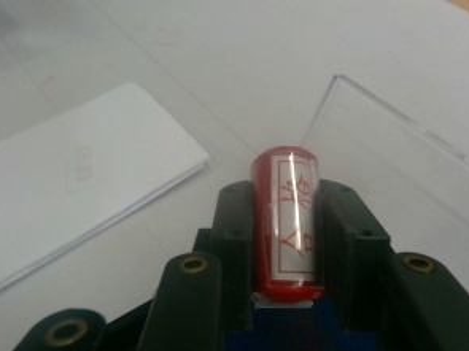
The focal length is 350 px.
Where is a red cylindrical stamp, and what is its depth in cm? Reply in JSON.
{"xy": [285, 180], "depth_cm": 9.6}
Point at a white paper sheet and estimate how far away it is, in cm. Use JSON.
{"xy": [51, 185], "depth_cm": 22.4}
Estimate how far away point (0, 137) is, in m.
0.249
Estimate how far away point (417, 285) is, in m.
0.064
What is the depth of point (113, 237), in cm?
20.7
